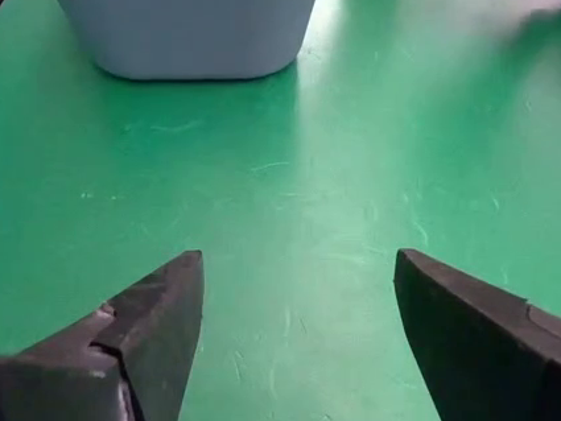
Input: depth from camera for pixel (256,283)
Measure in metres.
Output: 0.216
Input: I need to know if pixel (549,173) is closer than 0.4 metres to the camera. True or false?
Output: True
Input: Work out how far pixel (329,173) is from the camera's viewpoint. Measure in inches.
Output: 10.2
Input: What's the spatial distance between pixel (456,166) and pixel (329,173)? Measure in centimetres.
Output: 7.9
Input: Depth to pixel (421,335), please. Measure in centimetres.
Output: 9.4
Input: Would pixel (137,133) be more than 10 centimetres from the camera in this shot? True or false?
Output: True
